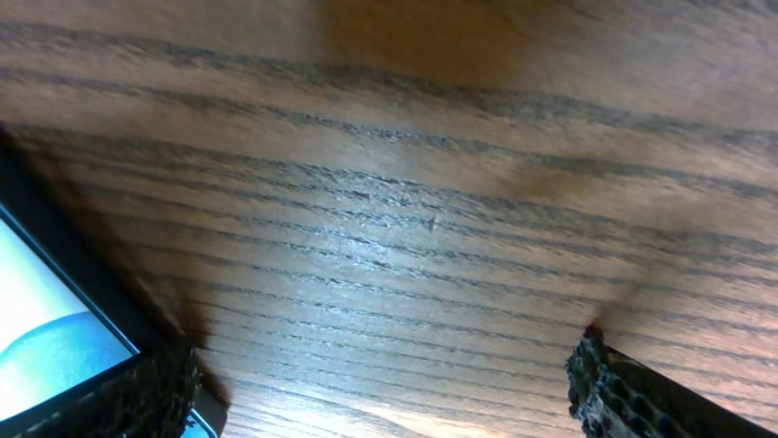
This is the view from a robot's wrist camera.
### Is the phone at column 77, row 329 to your left, gripper-wise? Return a boolean.
true

### What's the depth of the phone at column 77, row 329 in this frame? Roughly is fine.
It's about 85 mm away.

